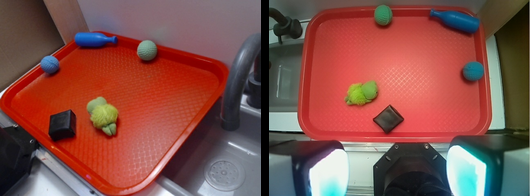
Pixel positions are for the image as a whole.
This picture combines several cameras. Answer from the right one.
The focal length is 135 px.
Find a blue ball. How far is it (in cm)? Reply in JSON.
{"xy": [472, 71], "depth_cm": 26.1}
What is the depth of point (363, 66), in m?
0.298
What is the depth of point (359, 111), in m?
0.288
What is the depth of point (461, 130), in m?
0.283
